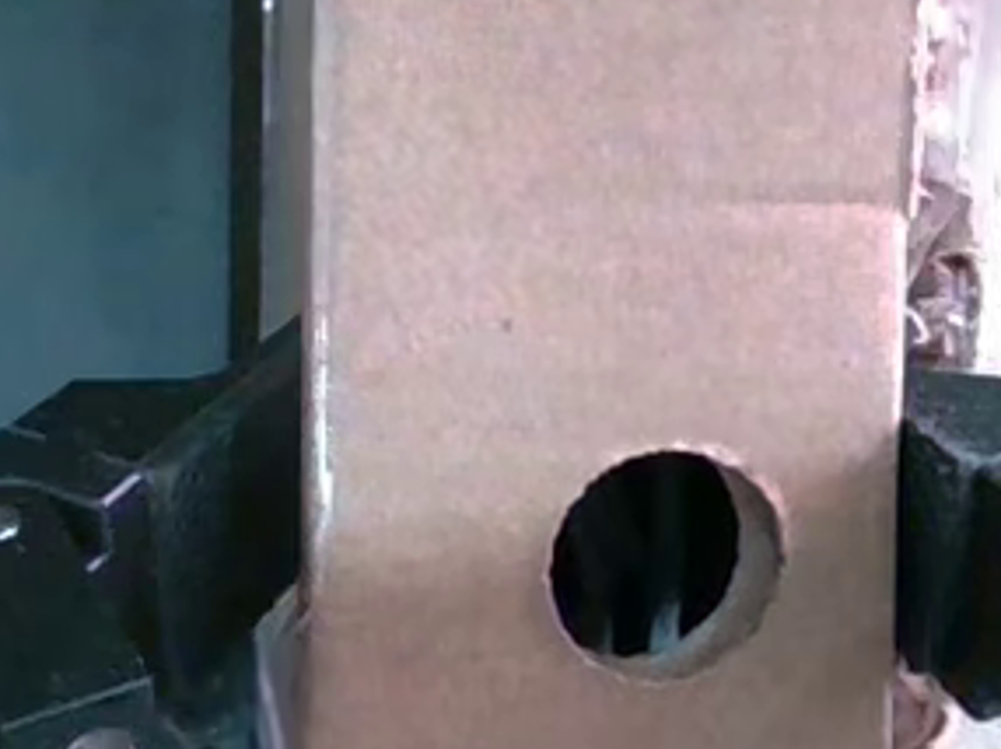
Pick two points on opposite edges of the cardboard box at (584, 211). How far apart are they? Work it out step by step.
Real size ≈ 5.0 cm
Endpoints: (308, 200), (902, 225)
Apparent size = sqrt((902 - 308)^2 + (225 - 200)^2) = 595 px
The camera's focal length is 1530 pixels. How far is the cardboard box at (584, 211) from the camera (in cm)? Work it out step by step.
Distance = focal length * real size / apparent size = 1530 * 5.0 / 595 = 12.9 cm
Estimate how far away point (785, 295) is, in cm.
12.9
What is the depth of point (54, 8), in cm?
37.5
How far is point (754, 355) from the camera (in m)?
0.13
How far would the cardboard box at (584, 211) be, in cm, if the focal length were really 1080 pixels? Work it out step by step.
Distance = focal length * real size / apparent size = 1080 * 5.0 / 595 = 9.1 cm
